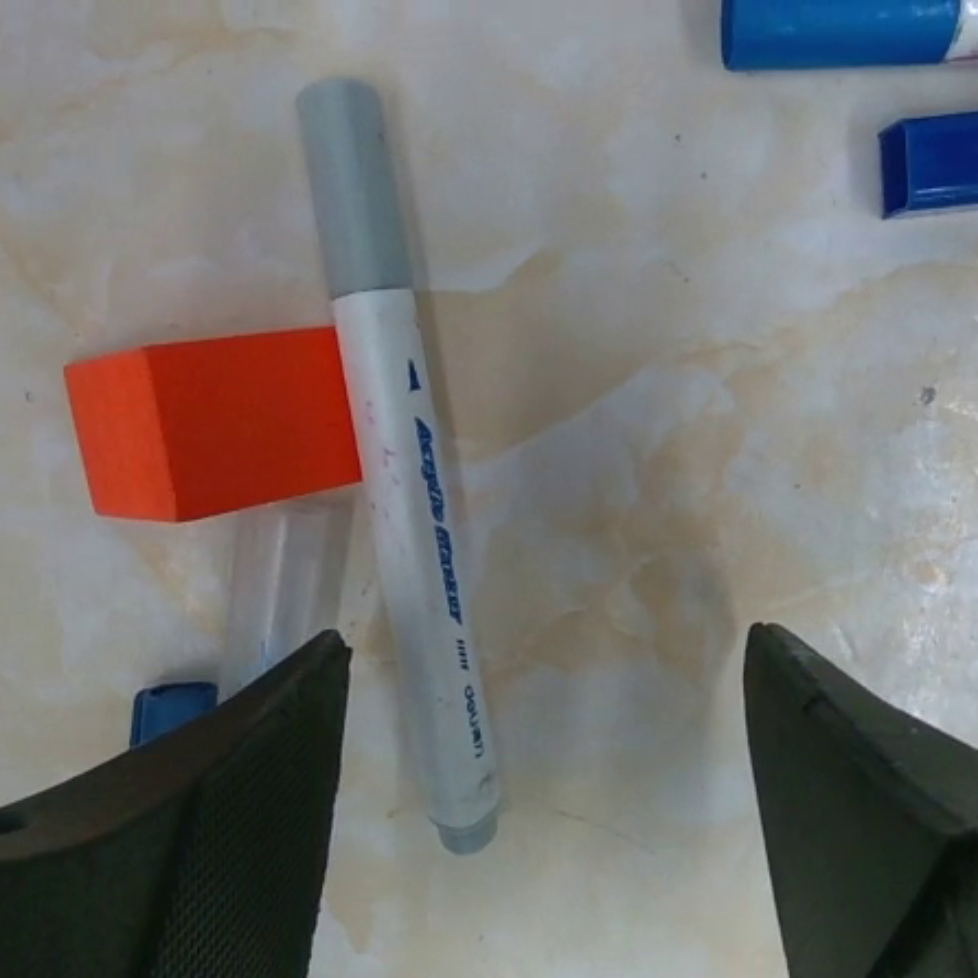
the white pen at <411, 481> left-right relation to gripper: left
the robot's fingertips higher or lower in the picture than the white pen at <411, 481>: lower
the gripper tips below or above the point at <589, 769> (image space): above
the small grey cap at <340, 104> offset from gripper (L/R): 1.2 inches left
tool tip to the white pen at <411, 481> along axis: 0.7 inches
